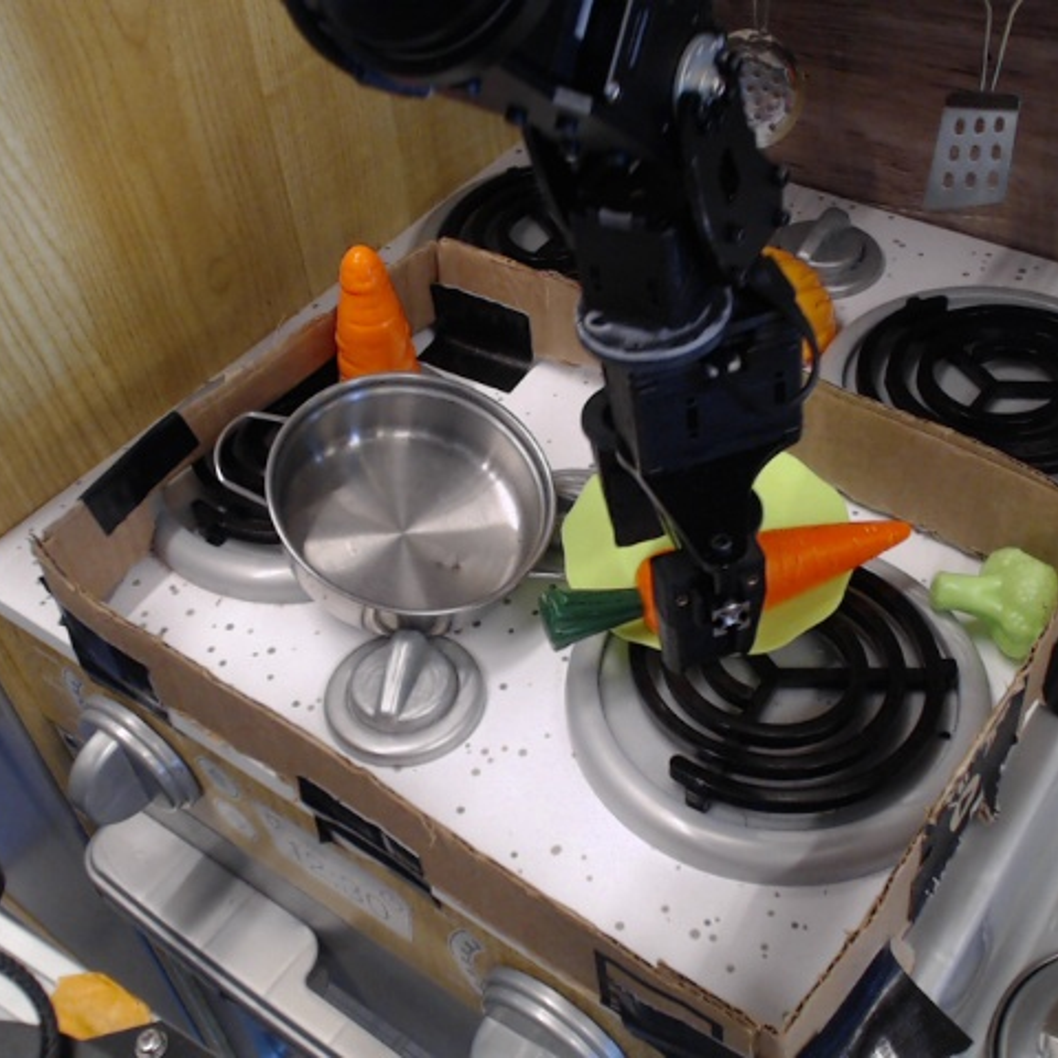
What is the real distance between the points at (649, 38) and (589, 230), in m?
0.057
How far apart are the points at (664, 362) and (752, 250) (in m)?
0.035
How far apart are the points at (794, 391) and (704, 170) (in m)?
0.080
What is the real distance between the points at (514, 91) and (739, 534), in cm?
13.4
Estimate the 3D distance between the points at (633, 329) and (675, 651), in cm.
9.8
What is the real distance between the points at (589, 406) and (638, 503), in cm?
3.8
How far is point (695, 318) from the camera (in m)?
0.328
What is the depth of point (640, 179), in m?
0.314
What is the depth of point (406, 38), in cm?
21.7
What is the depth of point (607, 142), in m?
0.283
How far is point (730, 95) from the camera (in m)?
0.290
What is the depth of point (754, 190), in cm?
31.6
